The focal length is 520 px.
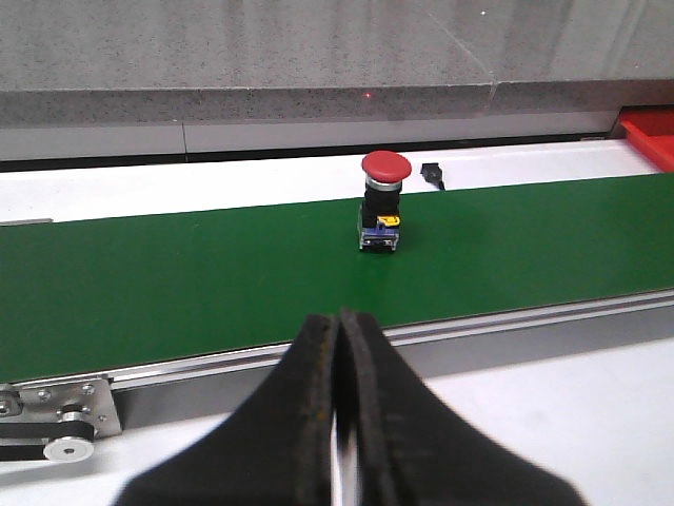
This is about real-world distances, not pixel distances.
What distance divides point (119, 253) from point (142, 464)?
0.494 feet

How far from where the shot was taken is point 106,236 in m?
0.407

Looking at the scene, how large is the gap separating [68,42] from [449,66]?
456mm

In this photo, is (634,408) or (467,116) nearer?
(634,408)

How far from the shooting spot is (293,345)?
0.332 feet

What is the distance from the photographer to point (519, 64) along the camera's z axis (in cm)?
67.7

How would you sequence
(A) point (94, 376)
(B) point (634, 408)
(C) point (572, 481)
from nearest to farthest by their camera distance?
1. (A) point (94, 376)
2. (C) point (572, 481)
3. (B) point (634, 408)

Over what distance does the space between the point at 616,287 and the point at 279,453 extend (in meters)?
0.411

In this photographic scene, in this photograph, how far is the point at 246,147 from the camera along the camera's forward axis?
0.626m

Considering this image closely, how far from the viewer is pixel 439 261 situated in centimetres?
41.6

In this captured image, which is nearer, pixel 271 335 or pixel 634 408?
pixel 271 335

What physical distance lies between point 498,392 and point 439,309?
93mm

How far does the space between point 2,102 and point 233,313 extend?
356mm

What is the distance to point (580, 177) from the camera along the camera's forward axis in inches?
25.99

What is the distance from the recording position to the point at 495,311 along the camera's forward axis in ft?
1.249

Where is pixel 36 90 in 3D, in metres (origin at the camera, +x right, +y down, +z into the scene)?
(-0.299, -0.138, 0.517)

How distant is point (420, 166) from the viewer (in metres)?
0.652

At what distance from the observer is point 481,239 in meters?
0.441

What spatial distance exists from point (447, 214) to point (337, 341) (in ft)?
1.215

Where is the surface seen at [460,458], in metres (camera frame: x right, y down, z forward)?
(0.015, 0.028, 0.064)

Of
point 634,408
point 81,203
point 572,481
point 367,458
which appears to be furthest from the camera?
point 81,203

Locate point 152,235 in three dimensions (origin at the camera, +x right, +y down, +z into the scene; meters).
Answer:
(-0.148, 0.005, 0.413)

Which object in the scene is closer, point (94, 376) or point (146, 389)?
point (94, 376)
